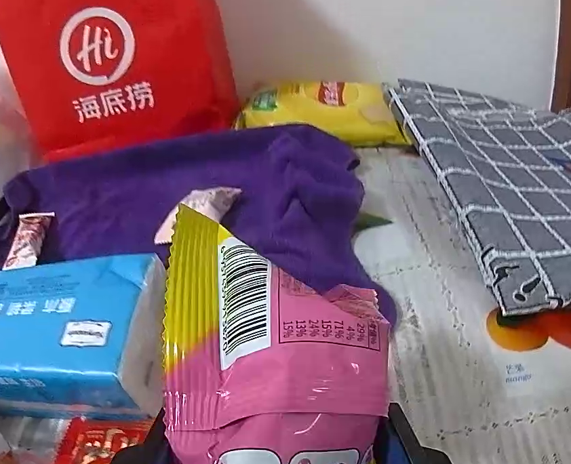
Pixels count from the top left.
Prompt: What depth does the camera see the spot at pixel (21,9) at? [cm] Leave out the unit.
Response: 32.1

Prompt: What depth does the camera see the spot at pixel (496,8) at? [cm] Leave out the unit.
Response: 44.0

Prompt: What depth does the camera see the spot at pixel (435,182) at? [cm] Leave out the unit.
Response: 37.0

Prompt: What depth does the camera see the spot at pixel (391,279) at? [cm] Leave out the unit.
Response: 27.1

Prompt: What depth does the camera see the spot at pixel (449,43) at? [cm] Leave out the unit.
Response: 47.4

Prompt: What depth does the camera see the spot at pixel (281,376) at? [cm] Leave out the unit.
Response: 8.7

